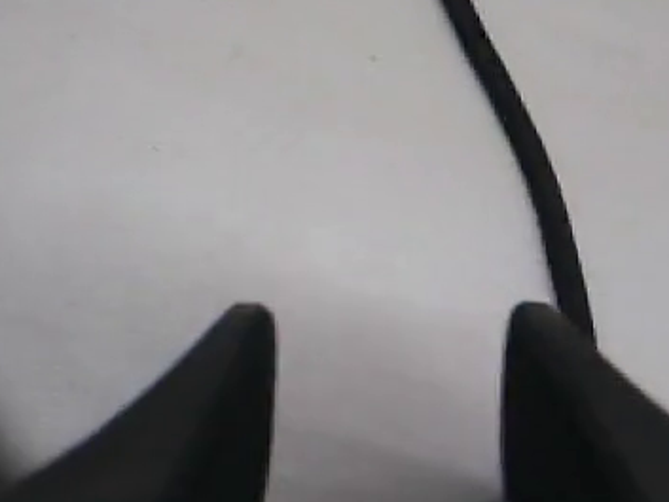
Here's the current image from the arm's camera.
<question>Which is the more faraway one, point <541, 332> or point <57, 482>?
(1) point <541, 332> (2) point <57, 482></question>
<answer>(1) point <541, 332></answer>
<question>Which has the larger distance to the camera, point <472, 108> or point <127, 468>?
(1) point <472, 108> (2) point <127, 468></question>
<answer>(1) point <472, 108></answer>
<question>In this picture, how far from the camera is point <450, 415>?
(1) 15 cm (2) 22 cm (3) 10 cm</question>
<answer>(2) 22 cm</answer>
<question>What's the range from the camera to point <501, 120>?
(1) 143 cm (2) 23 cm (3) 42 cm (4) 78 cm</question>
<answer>(2) 23 cm</answer>
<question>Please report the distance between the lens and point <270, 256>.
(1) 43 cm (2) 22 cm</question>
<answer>(2) 22 cm</answer>
